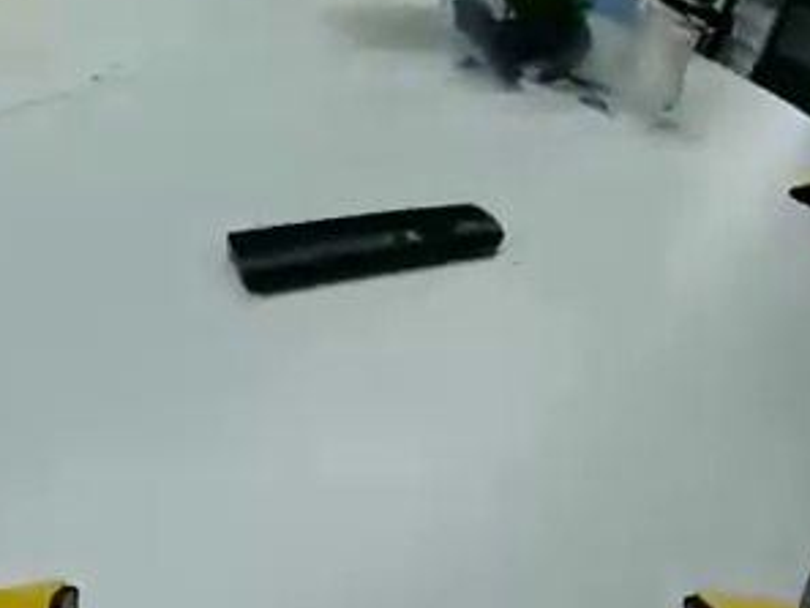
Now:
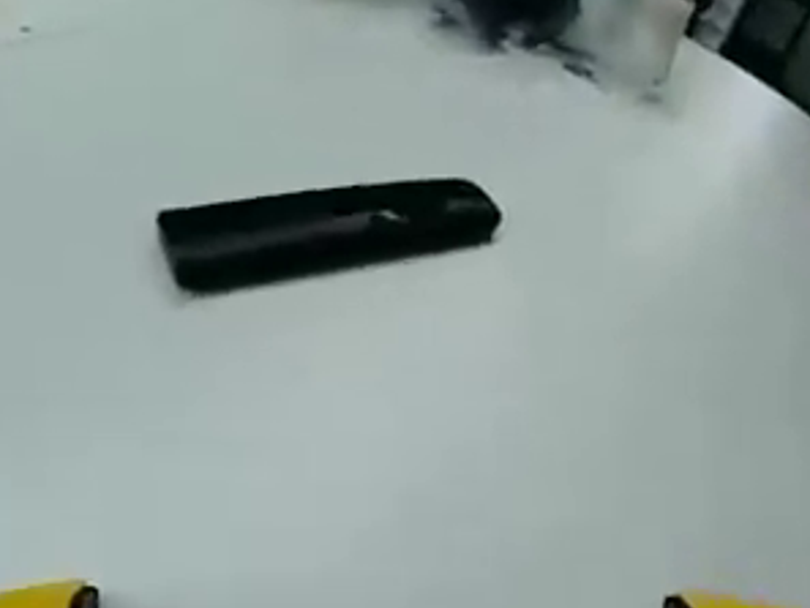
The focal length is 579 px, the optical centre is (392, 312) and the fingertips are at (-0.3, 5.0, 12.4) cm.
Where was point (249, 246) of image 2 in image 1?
[271, 265]
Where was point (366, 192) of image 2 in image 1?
[383, 217]
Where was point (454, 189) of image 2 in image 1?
[463, 213]
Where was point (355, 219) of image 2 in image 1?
[372, 240]
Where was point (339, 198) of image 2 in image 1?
[356, 224]
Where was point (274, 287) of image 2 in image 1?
[304, 295]
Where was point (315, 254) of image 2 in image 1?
[328, 270]
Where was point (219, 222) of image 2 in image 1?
[246, 246]
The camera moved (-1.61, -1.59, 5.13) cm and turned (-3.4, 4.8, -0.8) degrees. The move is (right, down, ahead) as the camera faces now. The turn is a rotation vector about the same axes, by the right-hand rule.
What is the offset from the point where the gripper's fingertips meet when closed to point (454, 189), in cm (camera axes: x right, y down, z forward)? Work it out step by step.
Same point in image 1: (463, 213)
Lens distortion: small
Corrected for the turn = (463, 213) rotated by (3.4, -4.8, 0.8) degrees = (416, 179)
Shift in x = 416 - 454 = -38 px
Pixels from centre = 416 - 392 = 24 px
Depth = (focal length * move right - pixels from centre * move ahead) / shift = (579 * (-1.61) - 24 * 5.13) / (-38) = (-932.19 - 123.12) / (-38) = -1055.31 / (-38) = 27.8 cm
Right of the camera: about 3.0 cm
Down from the camera: about -6.1 cm
From the fingertips = (right, down, depth) - fingertips = (3.0, -6.1, 27.8) - (-0.3, 5.0, 12.4) = (3.3, -11.1, 15.4) cm
Would closing now pinch that exact spot? no
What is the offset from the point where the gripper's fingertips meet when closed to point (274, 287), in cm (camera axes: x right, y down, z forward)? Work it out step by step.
Same point in image 1: (304, 295)
Lens distortion: small
Corrected for the turn = (304, 295) rotated by (3.4, -4.8, 0.8) degrees = (254, 258)
Shift in y = 258 - 287 = -29 px
Pixels from centre = 258 - 312 = -54 px
Depth = (focal length * move down - pixels from centre * move ahead) / shift = (579 * (-1.59) - (-54) * 5.13) / (-29) = (-920.61 - (-277.02)) / (-29) = -643.59 / (-29) = 22.2 cm
Right of the camera = (x - centre x) * depth / focal length = (274 - 392) * 22.2 / 579 = -4.5 cm
Down from the camera = (y - centre y) * depth / focal length = (287 - 312) * 22.2 / 579 = -1.0 cm
From the fingertips = (right, down, depth) - fingertips = (-4.5, -1.0, 22.2) - (-0.3, 5.0, 12.4) = (-4.2, -6.0, 9.8) cm
Would closing now pinch that exact spot? no
